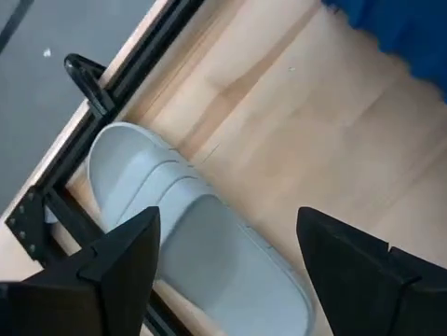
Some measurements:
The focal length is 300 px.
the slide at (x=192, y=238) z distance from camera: 28cm
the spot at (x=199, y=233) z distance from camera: 27cm
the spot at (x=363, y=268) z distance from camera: 7cm
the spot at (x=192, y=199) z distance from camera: 24cm
